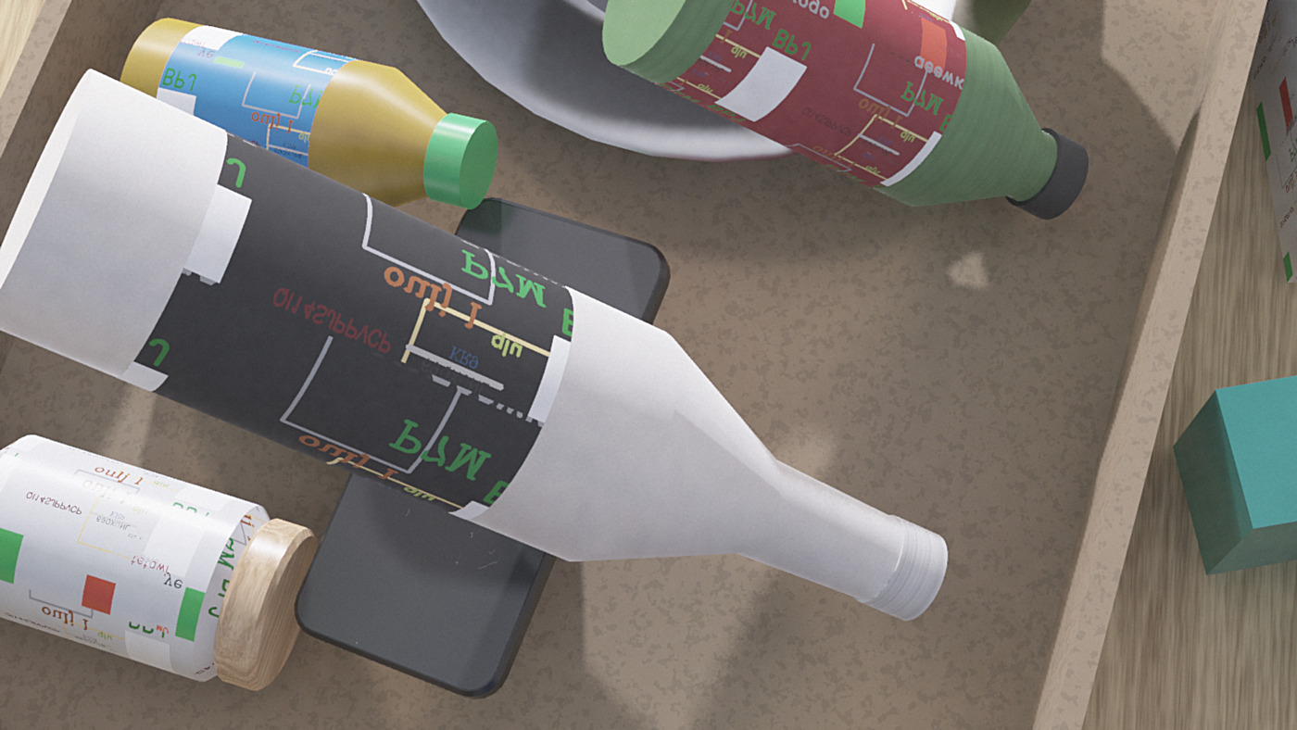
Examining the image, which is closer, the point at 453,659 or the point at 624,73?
the point at 453,659

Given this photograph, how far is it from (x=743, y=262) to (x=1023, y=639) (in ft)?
0.551

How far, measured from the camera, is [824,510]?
26.40 inches

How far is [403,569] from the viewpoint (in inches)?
27.38

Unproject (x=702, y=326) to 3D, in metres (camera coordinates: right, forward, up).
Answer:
(0.020, 0.777, 0.014)

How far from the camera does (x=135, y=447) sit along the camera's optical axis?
76.5 cm

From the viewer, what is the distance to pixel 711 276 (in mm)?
783

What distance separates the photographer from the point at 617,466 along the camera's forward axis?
2.036 ft

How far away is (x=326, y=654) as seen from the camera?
740mm

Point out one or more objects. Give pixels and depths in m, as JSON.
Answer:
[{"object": "bottle", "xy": [858, 94], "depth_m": 0.698}]

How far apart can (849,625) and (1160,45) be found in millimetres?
253

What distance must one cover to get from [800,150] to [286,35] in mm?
217

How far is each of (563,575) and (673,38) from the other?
19.4cm

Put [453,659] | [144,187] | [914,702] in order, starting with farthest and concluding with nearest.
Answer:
[914,702] > [453,659] > [144,187]

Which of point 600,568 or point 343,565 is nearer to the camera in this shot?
point 343,565

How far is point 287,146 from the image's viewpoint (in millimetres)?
715

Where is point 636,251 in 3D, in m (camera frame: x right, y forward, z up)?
(-0.004, 0.710, 0.037)

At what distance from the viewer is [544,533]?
0.633 metres
